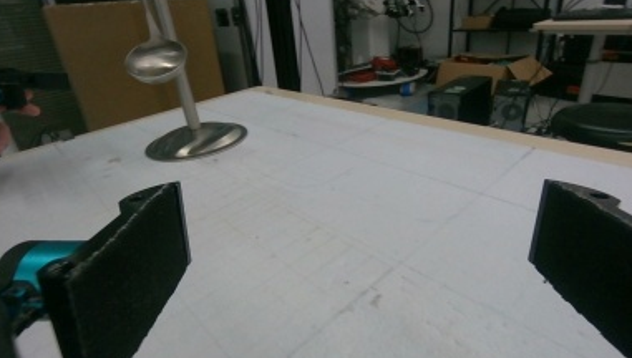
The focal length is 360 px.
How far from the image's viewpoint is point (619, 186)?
1.011ft

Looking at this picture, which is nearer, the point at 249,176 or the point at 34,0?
the point at 249,176

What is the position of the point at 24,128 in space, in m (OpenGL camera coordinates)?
(-1.739, 0.302, -2.151)

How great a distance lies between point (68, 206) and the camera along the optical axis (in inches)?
15.40

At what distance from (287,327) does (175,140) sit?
39.3cm

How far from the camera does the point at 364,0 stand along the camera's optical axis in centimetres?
274.1

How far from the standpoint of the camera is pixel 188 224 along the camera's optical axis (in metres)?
0.33

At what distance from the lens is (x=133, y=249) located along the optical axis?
69mm

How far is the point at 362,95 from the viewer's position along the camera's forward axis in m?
3.07

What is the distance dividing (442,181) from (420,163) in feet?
0.15

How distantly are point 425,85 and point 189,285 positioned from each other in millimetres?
3213

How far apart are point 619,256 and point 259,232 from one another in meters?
0.27

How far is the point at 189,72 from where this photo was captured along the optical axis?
2037 millimetres

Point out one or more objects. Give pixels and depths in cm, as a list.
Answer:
- stand (194, 140): 51.7 cm

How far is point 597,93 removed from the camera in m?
1.64

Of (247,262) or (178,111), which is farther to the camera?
(178,111)

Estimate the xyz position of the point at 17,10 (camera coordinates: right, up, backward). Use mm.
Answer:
(-1618, 913, -1964)

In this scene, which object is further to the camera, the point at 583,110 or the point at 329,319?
the point at 583,110
